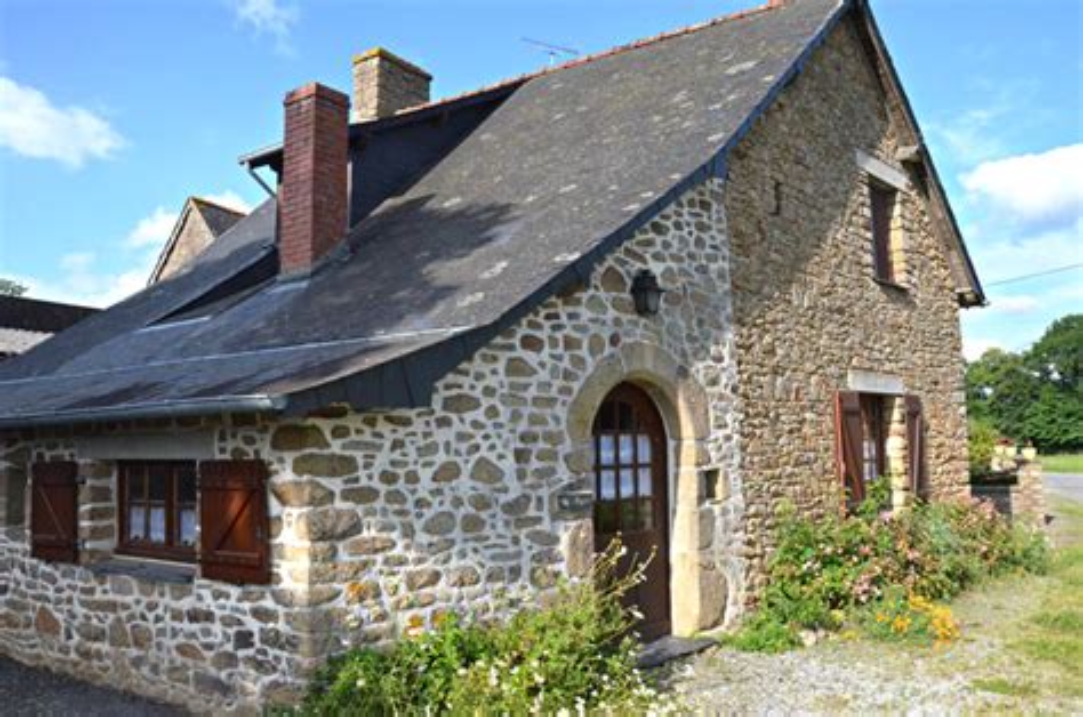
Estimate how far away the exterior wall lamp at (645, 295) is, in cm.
639.8
